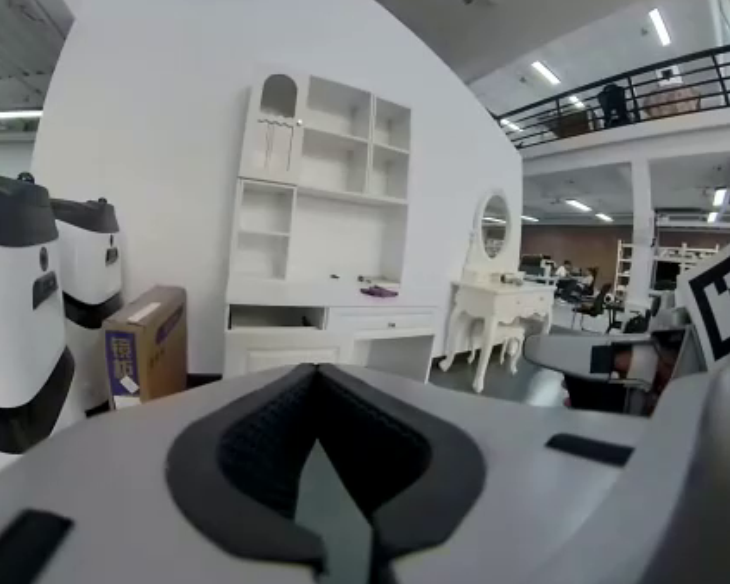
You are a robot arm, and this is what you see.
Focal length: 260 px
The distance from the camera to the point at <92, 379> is 26 inches.
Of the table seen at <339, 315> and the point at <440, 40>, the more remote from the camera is the point at <440, 40>.
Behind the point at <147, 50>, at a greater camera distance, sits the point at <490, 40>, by 100 inches.
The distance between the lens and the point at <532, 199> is 219 inches.
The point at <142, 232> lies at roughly 41 inches from the camera.
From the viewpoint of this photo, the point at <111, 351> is 24 inches away.
